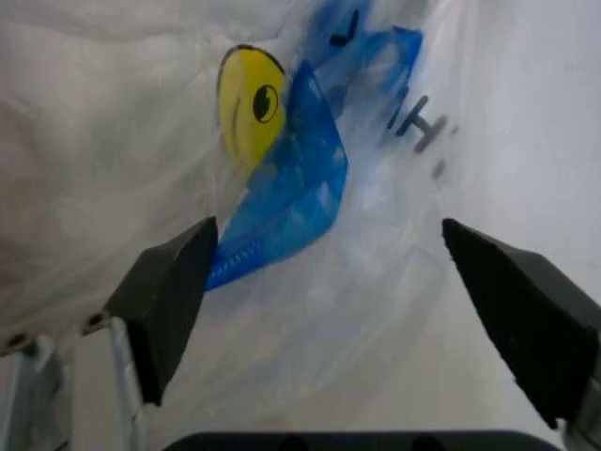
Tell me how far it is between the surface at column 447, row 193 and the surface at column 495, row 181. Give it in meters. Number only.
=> 0.039
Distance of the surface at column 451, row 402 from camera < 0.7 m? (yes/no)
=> Yes
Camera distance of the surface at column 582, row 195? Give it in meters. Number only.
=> 0.245
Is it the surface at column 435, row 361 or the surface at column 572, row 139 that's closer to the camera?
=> surface at column 572, row 139
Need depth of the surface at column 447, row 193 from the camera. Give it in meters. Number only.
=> 0.287
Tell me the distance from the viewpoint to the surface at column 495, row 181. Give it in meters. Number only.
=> 0.271
